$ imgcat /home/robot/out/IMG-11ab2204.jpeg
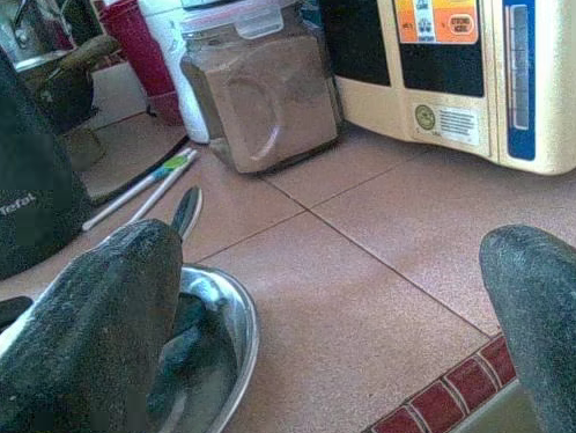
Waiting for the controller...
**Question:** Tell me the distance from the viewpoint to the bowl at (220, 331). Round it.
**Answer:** 24cm

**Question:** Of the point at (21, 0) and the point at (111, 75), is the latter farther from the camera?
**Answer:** yes

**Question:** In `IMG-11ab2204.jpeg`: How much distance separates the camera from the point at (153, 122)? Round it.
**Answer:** 69cm

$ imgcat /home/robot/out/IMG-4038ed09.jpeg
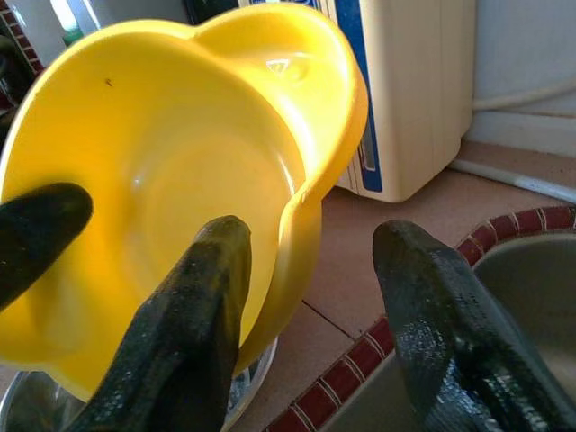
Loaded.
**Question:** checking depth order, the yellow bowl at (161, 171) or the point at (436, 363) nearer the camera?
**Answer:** the point at (436, 363)

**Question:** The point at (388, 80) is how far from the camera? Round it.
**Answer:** 23cm

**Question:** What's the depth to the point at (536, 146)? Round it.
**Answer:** 33cm

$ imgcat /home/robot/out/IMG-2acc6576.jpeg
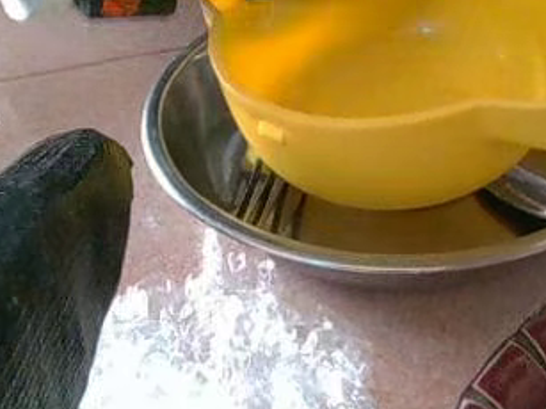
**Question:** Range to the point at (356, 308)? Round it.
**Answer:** 20cm

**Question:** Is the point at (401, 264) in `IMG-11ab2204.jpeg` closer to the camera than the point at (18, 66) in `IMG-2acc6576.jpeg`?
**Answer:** yes

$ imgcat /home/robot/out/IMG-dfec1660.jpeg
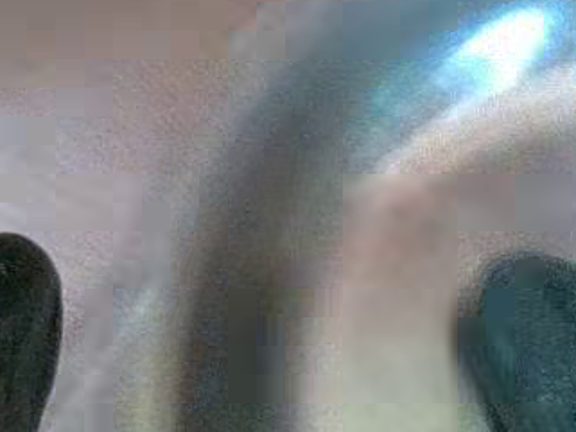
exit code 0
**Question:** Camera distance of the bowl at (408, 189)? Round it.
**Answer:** 12cm

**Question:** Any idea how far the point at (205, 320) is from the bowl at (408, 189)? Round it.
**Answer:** 4cm

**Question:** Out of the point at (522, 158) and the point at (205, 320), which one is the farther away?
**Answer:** the point at (522, 158)

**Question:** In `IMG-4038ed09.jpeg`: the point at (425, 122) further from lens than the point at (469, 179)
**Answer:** no

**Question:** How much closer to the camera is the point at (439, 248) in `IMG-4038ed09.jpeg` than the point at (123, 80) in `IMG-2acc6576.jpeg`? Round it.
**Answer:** 24cm

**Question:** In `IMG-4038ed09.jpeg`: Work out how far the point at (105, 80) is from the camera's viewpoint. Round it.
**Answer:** 12cm

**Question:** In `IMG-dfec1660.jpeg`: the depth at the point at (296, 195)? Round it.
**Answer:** 12cm

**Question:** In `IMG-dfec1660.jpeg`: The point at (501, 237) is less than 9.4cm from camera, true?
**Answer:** no

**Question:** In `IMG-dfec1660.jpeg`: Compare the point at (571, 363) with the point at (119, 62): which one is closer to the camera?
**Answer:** the point at (571, 363)

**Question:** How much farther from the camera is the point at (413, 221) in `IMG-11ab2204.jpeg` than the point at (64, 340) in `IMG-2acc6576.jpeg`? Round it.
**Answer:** 22cm

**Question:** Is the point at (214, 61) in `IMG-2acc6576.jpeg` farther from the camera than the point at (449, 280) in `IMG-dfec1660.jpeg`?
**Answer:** yes

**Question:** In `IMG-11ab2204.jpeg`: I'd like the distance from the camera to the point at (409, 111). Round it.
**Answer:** 34cm

